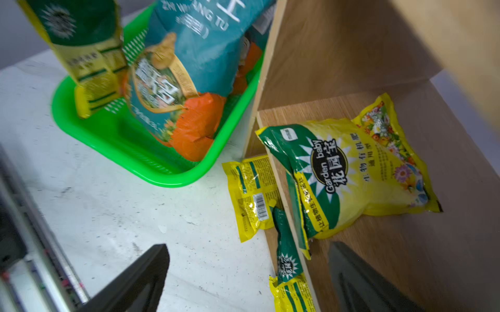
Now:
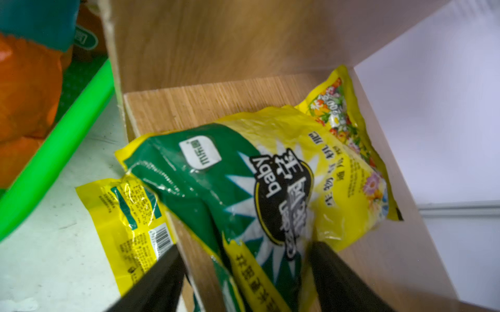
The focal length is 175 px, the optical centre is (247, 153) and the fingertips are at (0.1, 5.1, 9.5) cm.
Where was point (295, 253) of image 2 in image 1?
[333, 191]
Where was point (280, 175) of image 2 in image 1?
[324, 150]
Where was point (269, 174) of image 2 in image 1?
[319, 148]
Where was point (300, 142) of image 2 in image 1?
[342, 137]
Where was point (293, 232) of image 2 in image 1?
[331, 181]
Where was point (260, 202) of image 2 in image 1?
[313, 159]
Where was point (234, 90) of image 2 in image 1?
[308, 107]
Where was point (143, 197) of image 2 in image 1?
[251, 174]
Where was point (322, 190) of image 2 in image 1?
[359, 170]
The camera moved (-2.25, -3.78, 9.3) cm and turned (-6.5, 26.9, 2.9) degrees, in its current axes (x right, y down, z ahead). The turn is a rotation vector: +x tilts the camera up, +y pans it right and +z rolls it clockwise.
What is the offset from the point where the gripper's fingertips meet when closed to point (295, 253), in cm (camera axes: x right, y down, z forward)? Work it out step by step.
Match in image 1: (333, 191)
Lens distortion: small
Without the rotation = (333, 191) rotated by (6.5, -26.9, -2.9) degrees = (245, 166)
Parallax in y = 166 - 253 = -87 px
Pixels from centre = 166 - 153 = 13 px
Depth = (focal length * move down - pixels from centre * move ahead) / parallax = (175 * (-3.78) - 13 * 9.3) / (-87) = (-661.5 - 120.9) / (-87) = -782.4 / (-87) = 9.0 cm
Right of the camera: about 2.5 cm
Down from the camera: about 4.8 cm
Offset = (right, down, depth) - fingertips = (2.5, 4.8, 9.0) - (0.1, 5.1, 9.5) = (2.4, -0.3, -0.5) cm
Between the fingers? maybe
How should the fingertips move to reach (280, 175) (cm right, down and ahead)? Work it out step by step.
Match in image 1: (324, 150)
Lens distortion: small
Without the rotation = (324, 150) rotated by (6.5, -26.9, -2.9) degrees = (237, 129)
Parallax in y = 129 - 175 = -46 px
Pixels from centre = 129 - 153 = -24 px
Depth = (focal length * move down - pixels from centre * move ahead) / parallax = (175 * (-3.78) - (-24) * 9.3) / (-46) = (-661.5 - (-223.2)) / (-46) = -438.3 / (-46) = 9.5 cm
Right of the camera = (x - centre x) * depth / focal length = (280 - 247) * 9.5 / 175 = 1.8 cm
Down from the camera = (y - centre y) * depth / focal length = (175 - 153) * 9.5 / 175 = 1.2 cm
Offset = (right, down, depth) - fingertips = (1.8, 1.2, 9.5) - (0.1, 5.1, 9.5) = (1.7, -3.9, 0.0) cm
Between the fingers? no
